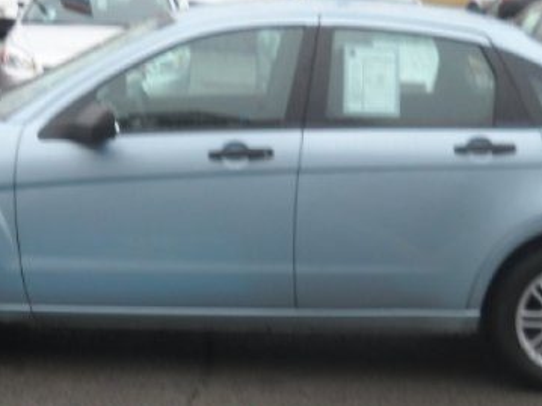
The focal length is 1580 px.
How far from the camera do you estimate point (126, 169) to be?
22.4ft

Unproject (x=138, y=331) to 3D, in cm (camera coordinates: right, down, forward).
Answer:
(-66, 64, 789)

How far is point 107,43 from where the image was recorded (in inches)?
299

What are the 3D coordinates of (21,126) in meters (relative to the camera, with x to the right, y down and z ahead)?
(-1.09, -0.34, 6.93)

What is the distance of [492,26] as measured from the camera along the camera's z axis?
734cm

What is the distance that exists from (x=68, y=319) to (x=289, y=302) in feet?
3.18

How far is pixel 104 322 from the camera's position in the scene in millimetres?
6927

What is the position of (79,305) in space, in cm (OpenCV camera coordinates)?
(-83, 45, 686)

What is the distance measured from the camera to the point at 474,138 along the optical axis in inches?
273

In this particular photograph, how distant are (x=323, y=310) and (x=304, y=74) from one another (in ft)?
3.40

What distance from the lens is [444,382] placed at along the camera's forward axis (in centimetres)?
721

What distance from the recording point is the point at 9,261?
6.83m

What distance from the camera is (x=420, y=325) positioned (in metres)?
6.98

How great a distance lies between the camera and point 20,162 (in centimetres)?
682

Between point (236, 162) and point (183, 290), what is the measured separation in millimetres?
600

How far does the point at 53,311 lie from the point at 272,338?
4.55 ft

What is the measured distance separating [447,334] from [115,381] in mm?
1591

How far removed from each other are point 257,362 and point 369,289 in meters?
0.81
